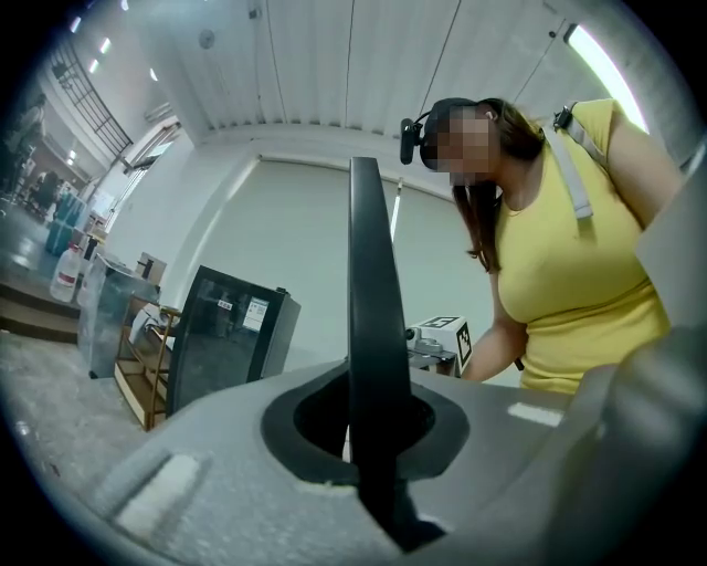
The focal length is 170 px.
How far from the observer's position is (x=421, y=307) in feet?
4.300

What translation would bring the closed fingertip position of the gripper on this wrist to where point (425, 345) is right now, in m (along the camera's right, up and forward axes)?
(0.094, -0.042, 0.112)

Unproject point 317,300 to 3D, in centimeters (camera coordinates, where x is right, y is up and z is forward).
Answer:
(-29.2, -15.6, 126.2)

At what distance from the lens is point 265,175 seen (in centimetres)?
159.4

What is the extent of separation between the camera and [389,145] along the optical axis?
1474 millimetres

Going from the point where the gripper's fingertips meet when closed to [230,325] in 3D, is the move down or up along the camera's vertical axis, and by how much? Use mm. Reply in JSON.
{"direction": "down", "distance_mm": 104}

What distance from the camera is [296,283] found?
1.284m

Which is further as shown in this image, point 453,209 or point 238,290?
point 453,209

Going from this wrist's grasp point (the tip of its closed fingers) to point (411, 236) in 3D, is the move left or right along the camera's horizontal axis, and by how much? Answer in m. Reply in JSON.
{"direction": "right", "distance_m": 0.516}

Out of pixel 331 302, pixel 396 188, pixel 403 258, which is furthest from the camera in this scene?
pixel 396 188

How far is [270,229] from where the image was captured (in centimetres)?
140.1

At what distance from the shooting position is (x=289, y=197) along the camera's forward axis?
1.519 metres

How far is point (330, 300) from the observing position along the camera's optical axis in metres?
1.270

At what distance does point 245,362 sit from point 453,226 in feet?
6.532

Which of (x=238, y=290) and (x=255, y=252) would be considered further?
(x=255, y=252)

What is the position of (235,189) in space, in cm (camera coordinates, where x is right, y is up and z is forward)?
(-133.7, 101.2, 149.9)

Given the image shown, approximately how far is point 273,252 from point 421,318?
135.7cm

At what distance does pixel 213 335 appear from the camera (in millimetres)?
466

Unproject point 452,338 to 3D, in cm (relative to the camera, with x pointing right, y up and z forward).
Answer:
(13.7, -8.4, 21.0)

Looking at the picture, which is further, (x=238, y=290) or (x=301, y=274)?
(x=301, y=274)

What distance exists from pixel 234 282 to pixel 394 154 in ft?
6.056

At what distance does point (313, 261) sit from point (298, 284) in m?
0.224

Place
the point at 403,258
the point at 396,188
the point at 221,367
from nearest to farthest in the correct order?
the point at 221,367, the point at 403,258, the point at 396,188

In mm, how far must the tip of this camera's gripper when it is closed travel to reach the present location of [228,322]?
593

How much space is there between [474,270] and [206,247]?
2655mm

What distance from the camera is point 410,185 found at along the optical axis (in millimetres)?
1659

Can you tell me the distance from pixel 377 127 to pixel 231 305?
2.052 meters
